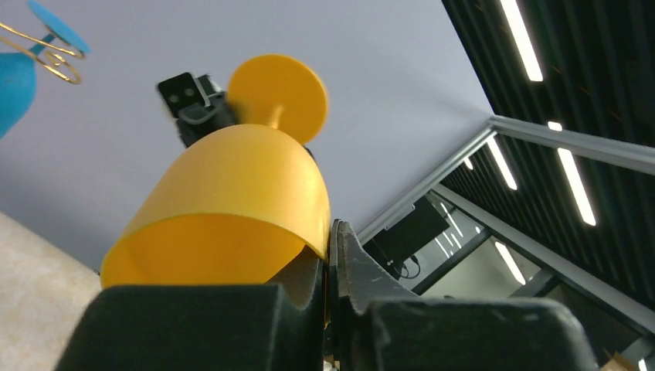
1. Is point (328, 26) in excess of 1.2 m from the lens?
no
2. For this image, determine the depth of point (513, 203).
3.92 m
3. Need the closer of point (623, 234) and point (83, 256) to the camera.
point (83, 256)
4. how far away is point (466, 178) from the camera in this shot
4.55 m
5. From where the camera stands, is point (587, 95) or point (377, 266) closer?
point (377, 266)
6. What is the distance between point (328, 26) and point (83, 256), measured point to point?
0.73 m
